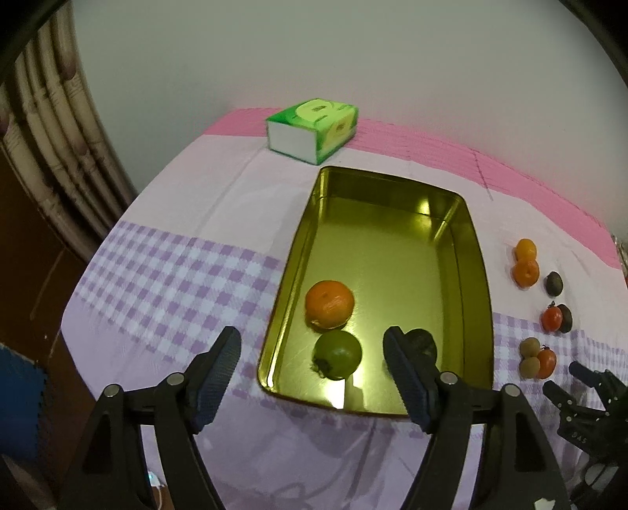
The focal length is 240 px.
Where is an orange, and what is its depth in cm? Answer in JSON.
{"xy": [330, 301], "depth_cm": 18.4}
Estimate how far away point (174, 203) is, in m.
0.295
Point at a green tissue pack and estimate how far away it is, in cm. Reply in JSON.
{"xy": [308, 132], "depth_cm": 29.5}
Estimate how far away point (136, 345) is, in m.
0.187
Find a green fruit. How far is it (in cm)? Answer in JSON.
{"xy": [336, 356], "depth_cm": 16.2}
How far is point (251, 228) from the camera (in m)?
0.264
